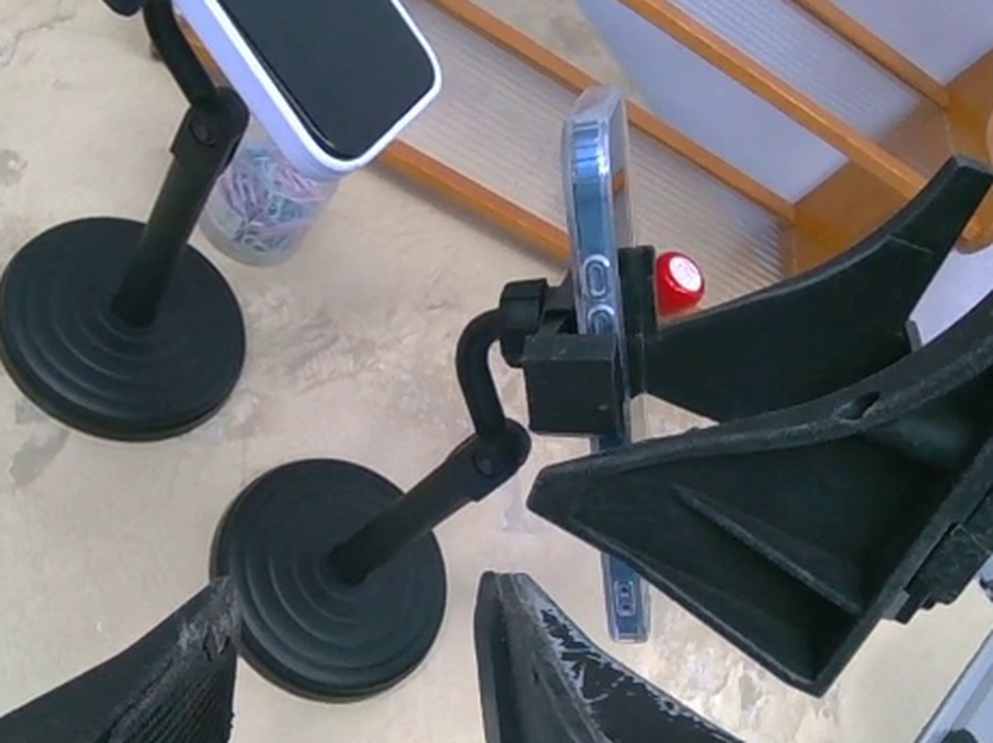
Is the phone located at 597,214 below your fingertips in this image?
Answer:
No.
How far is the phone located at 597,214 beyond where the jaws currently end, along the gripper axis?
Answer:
Something like 10.3 cm.
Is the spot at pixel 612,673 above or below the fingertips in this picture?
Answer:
The spot at pixel 612,673 appears below the fingertips in the picture.
